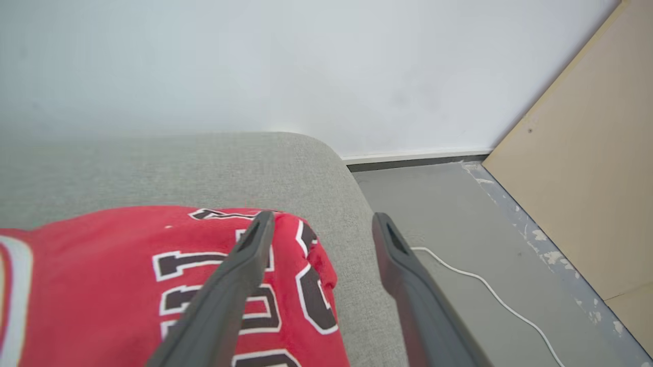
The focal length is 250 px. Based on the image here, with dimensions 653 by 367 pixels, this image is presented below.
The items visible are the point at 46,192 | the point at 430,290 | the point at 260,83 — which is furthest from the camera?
the point at 260,83

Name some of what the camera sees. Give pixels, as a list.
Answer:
- thin white cable (489, 288)
- beige board (586, 179)
- floor (433, 203)

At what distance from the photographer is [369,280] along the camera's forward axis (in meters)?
0.238

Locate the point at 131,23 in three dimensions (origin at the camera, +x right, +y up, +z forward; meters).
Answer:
(-0.294, 0.245, 0.368)

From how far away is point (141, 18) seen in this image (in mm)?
367

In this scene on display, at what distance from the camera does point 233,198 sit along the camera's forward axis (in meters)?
0.272

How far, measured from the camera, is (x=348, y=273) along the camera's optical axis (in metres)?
0.237

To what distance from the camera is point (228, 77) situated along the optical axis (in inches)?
19.08

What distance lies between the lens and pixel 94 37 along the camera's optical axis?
36.5cm

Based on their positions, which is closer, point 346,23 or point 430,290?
point 430,290

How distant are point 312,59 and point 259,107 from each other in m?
0.156

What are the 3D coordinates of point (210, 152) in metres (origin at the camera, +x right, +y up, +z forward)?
(-0.145, 0.040, 0.320)

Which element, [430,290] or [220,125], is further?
[220,125]

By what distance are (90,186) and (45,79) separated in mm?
299

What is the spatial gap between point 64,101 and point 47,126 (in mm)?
70

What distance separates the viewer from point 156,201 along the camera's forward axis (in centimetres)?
25.5

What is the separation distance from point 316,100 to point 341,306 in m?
0.483

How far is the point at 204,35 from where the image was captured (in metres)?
0.415
